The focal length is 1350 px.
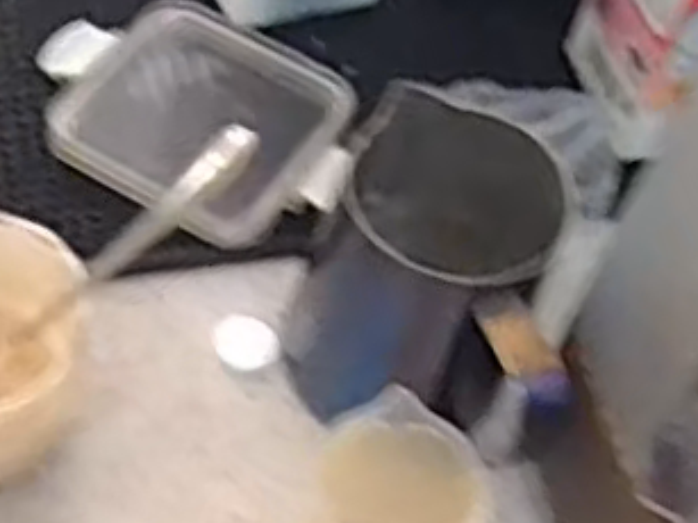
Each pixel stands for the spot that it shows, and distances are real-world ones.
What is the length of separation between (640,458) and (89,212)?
9.70 inches

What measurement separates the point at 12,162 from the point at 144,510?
16.7 cm

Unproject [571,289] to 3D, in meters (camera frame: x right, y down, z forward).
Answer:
(0.072, 0.009, 0.459)

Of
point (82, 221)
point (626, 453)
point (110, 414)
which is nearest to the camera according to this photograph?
point (626, 453)

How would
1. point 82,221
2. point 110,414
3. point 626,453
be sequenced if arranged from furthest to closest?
point 82,221 > point 110,414 > point 626,453

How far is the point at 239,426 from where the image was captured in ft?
1.682

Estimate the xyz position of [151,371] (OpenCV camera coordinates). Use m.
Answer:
(-0.076, 0.043, 0.515)

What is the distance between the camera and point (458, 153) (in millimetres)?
506

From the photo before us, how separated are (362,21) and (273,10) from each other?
2.08 inches

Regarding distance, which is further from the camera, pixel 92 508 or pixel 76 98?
pixel 76 98

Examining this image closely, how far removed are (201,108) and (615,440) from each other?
244 mm

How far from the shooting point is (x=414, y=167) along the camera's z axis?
20.24 inches

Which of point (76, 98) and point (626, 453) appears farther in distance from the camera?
point (76, 98)

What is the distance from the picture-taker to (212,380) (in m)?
0.518

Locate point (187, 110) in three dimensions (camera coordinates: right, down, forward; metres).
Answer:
(-0.071, -0.067, 0.593)

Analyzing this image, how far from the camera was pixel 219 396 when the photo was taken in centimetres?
51.7

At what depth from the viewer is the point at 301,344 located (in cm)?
52.1

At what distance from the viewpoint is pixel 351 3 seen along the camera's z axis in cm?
63.2

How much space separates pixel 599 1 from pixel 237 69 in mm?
158

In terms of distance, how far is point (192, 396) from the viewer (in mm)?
513

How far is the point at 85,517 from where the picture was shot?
47.6 cm

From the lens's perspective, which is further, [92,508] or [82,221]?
[82,221]

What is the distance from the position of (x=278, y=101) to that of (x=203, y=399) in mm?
149
